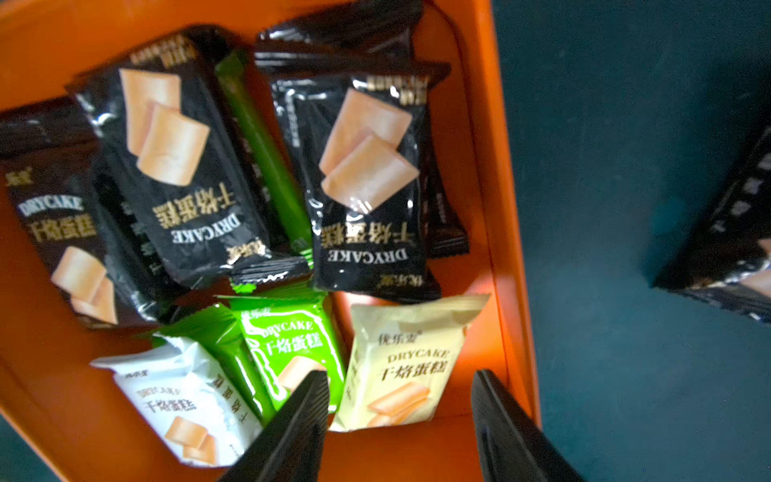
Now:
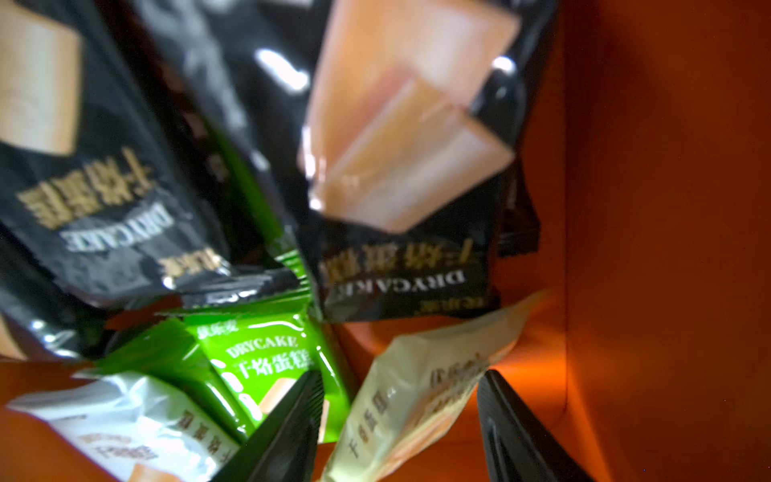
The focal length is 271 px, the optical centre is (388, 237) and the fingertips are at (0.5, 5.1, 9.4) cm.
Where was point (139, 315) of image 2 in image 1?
[200, 295]
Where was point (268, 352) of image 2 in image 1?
[290, 334]
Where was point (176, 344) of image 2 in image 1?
[218, 325]
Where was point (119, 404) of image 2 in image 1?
[176, 361]
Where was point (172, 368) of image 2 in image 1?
[212, 342]
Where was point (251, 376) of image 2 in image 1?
[275, 353]
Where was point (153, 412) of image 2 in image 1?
[198, 370]
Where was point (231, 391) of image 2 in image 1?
[256, 365]
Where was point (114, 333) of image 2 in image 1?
[177, 308]
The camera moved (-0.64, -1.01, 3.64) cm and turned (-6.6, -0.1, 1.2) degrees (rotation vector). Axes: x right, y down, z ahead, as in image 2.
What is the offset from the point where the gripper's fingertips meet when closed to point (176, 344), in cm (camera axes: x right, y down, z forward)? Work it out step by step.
Match in image 1: (218, 325)
Lens distortion: small
With the camera's turn undone = (218, 325) rotated by (6.6, 0.1, -1.2) degrees = (225, 295)
Disparity in x = 225 - 176 = 49 px
Pixels from centre = 225 - 388 = -163 px
Depth = (focal length × move right - pixels from centre × move ahead) / disparity = (271 × (-0.64) - (-163) × 3.64) / 49 = (-173.44 - (-593.32)) / 49 = 419.88 / 49 = 8.6 cm
Right of the camera ≈ -6.7 cm
Down from the camera ≈ 3.2 cm
From the fingertips = (right, down, depth) - fingertips = (-6.7, 3.2, 8.6) - (0.5, 5.1, 9.4) = (-7.2, -1.9, -0.8) cm
Is that point where the fingertips would close? no
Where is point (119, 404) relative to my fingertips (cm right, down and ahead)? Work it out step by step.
Match in image 1: (176, 361)
Lens distortion: small
With the camera's turn undone = (176, 361) rotated by (6.6, 0.1, -1.2) degrees = (188, 329)
Disparity in y = 329 - 404 = -75 px
Pixels from centre = 329 - 237 = 92 px
Depth = (focal length × move down - pixels from centre × move ahead) / disparity = (271 × (-1.01) - 92 × 3.64) / (-75) = (-273.71 - 334.88) / (-75) = -608.59 / (-75) = 8.1 cm
Right of the camera ≈ -8.1 cm
Down from the camera ≈ 4.7 cm
From the fingertips = (right, down, depth) - fingertips = (-8.1, 4.7, 8.1) - (0.5, 5.1, 9.4) = (-8.6, -0.4, -1.3) cm
Is that point where the fingertips would close? no
